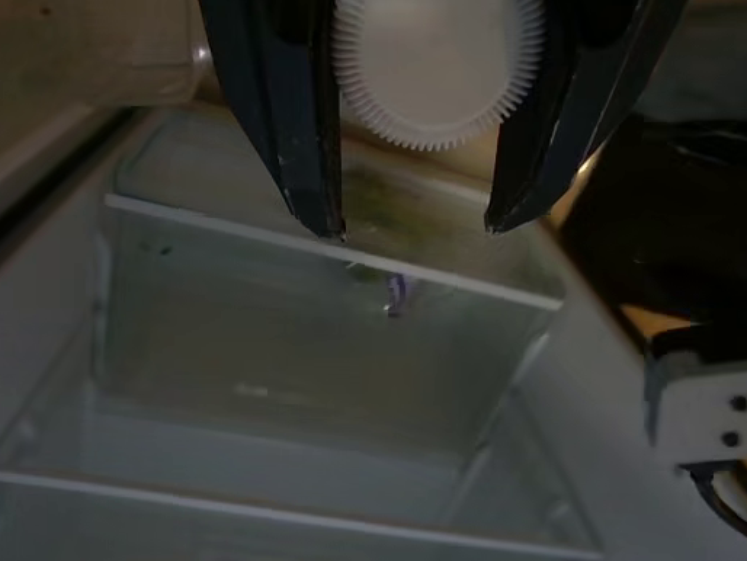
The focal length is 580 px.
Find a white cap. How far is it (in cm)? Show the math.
Pixel: (438, 39)
Opposite edges: (334, 43), (541, 43)
Apparent size = 541 − 334 = 207 px
Physical size ≈ 2.8 cm
Depth = focal length × physical size ÷ apparent size = 580 × 2.8 ÷ 207 = 7.8 cm
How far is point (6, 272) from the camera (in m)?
0.318
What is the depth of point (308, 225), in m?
0.096
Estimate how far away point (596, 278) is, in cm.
58.2
